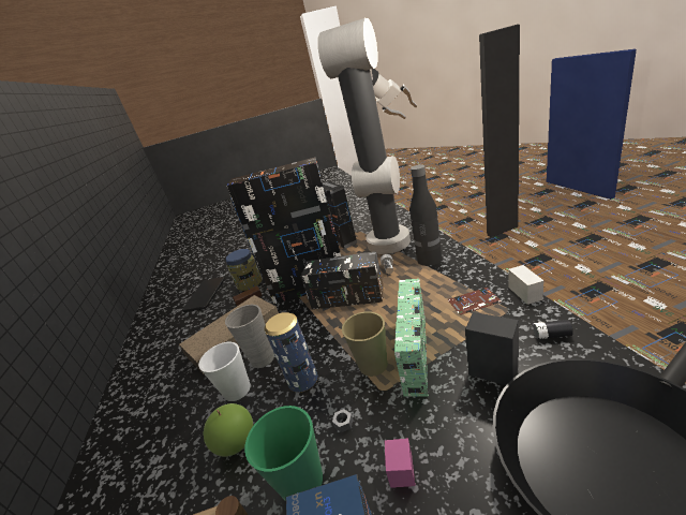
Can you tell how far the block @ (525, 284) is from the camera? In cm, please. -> Roughly 63.5 cm.
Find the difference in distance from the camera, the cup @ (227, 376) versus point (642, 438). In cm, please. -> The cup @ (227, 376) sits 16.4 cm further back.
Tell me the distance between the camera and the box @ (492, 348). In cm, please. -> Looks like 49.0 cm.
